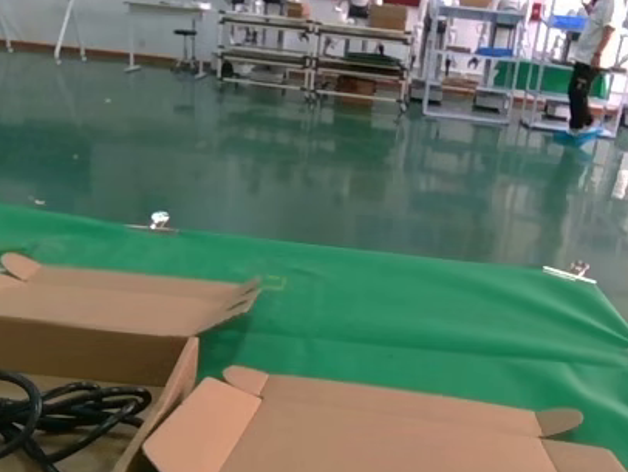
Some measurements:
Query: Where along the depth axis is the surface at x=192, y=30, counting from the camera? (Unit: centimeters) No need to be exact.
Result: Estimated at 606 centimeters.
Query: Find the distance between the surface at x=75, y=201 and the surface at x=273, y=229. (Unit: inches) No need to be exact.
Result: 40 inches or so.
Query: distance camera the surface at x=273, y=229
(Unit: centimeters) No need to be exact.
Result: The camera is 299 centimeters from the surface at x=273, y=229.
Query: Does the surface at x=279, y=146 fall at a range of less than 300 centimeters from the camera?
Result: No.
